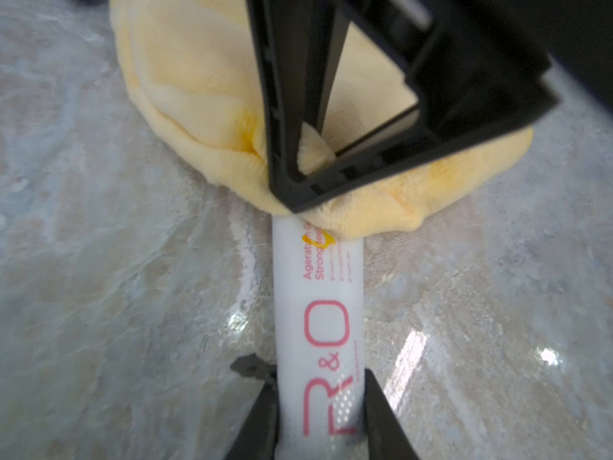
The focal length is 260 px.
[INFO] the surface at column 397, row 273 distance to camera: 5 in.
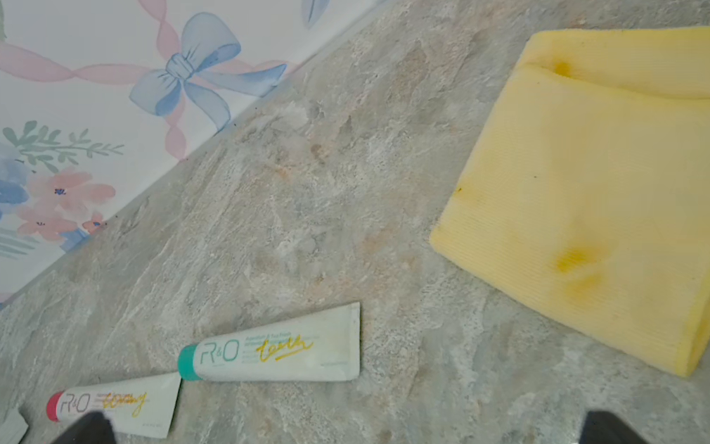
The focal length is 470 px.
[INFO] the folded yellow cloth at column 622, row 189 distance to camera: 10 in.
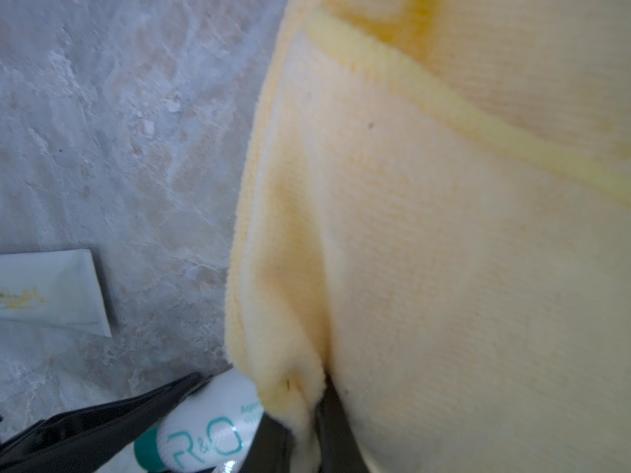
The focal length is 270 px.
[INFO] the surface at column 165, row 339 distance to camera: 6 in.
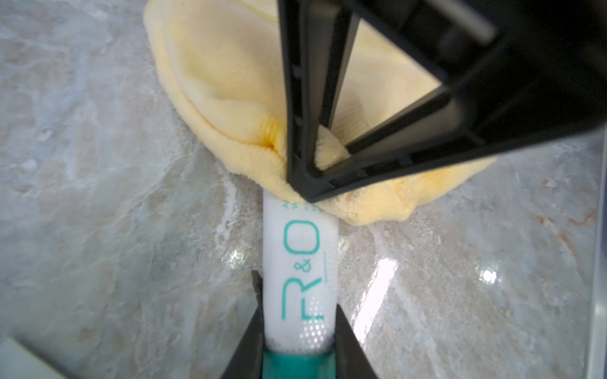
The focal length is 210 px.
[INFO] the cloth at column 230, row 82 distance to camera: 4 in.
